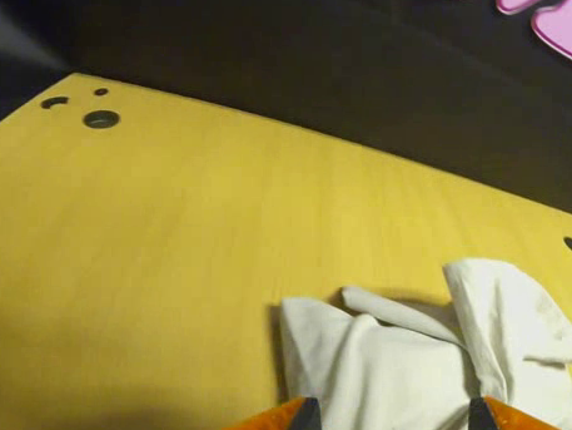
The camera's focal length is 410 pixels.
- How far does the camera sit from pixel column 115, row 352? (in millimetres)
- 258 mm
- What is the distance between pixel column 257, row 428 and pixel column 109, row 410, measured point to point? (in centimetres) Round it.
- 18 cm
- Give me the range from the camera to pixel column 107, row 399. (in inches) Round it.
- 9 in
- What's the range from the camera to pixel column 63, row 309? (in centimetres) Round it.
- 27 cm
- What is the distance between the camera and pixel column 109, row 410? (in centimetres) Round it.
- 22 cm
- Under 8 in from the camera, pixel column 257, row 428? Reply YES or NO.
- YES
